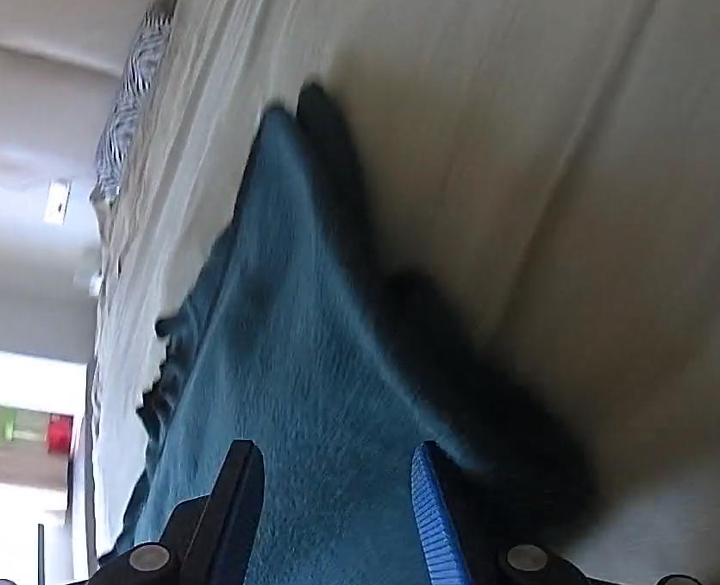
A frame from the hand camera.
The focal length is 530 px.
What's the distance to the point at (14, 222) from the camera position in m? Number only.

2.154

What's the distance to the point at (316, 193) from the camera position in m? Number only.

0.180

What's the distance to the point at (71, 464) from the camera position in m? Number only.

2.535

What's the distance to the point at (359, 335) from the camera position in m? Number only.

0.146

